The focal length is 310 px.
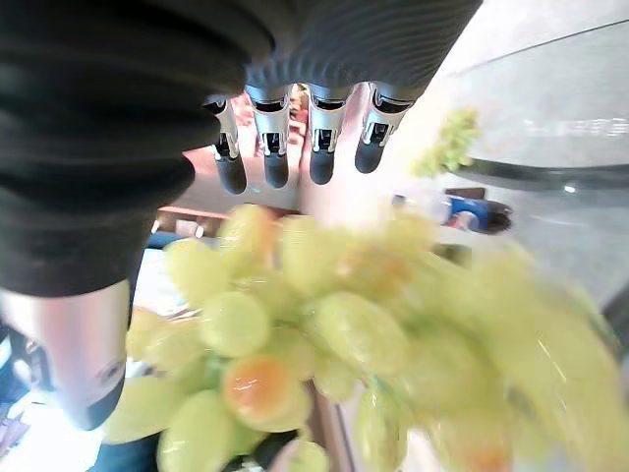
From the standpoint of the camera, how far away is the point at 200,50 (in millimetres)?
50

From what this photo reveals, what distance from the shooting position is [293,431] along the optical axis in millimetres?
125

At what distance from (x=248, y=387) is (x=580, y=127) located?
2.368ft

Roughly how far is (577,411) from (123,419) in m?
0.16

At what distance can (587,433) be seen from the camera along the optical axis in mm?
104

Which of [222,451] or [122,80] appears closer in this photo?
[122,80]

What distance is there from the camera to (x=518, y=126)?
0.67 m

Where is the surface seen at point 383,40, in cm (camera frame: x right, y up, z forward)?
(2.1, 5.4, 7.8)

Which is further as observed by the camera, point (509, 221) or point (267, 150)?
point (509, 221)

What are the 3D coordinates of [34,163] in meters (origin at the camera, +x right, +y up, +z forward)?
(-0.037, 0.012, 0.042)

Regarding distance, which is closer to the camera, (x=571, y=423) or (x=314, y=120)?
(x=571, y=423)

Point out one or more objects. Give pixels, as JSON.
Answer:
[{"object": "grapes", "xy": [324, 324]}]

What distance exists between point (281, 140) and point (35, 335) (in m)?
0.14

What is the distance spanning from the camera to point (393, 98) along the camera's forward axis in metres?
0.12

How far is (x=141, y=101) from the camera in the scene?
0.152ft

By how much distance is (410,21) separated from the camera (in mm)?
72

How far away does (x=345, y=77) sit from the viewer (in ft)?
0.32

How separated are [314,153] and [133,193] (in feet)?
0.51
